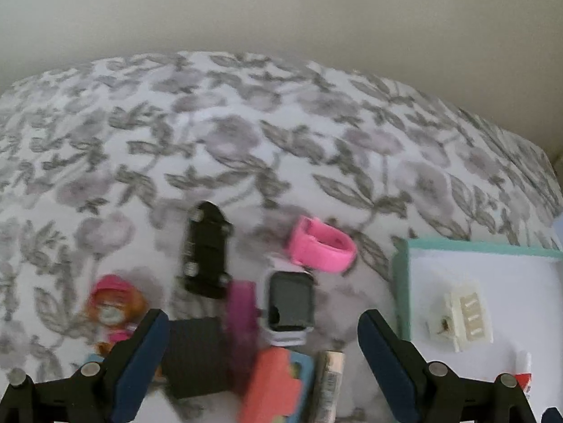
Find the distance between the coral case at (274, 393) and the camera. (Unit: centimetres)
15.4 centimetres

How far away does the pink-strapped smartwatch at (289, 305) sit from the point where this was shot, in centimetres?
16.3 centimetres

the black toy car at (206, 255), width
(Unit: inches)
1.3 inches

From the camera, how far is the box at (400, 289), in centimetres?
19.3 centimetres

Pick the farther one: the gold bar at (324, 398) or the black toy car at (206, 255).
The black toy car

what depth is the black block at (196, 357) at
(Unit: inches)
6.3 inches

